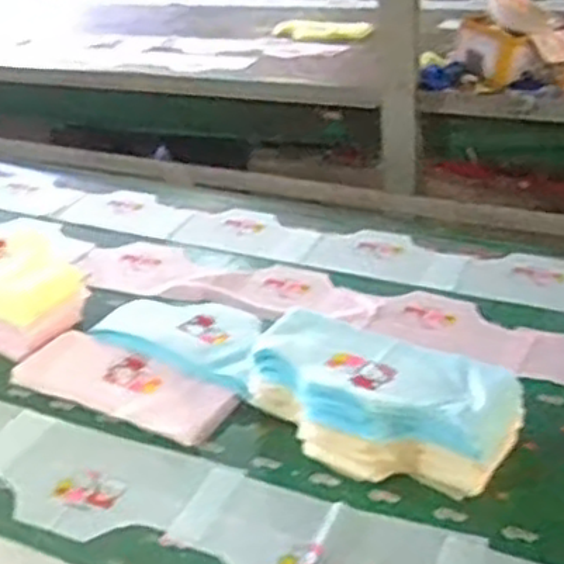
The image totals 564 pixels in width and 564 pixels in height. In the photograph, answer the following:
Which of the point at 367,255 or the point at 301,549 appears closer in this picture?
the point at 301,549

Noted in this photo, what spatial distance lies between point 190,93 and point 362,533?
6.460ft

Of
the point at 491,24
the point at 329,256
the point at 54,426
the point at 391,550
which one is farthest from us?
the point at 491,24

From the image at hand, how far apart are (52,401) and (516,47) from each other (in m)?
1.51

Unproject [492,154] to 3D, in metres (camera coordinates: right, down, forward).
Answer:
(0.550, -0.334, 2.226)

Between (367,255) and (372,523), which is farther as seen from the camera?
(367,255)

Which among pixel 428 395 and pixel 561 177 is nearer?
pixel 428 395

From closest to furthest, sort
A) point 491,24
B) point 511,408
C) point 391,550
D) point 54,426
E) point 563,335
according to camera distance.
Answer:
point 391,550, point 511,408, point 54,426, point 563,335, point 491,24

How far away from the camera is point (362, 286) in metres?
1.50

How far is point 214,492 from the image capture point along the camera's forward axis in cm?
102.2

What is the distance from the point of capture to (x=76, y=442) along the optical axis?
111.5 centimetres

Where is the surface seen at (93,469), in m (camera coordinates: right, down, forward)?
(-0.233, 0.230, 1.075)

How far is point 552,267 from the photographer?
1.49 metres

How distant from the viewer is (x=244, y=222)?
66.55 inches

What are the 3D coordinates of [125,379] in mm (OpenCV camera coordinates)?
(-218, 135, 1207)

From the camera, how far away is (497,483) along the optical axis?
3.412 feet

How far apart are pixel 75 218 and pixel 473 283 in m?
0.81

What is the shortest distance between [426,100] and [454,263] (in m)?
0.78

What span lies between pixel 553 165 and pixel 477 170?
20.6cm

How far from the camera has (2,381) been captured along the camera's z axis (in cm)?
123.8

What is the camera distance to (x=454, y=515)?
0.98 meters

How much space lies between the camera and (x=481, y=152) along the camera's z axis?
222.4 centimetres

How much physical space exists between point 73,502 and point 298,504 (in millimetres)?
267
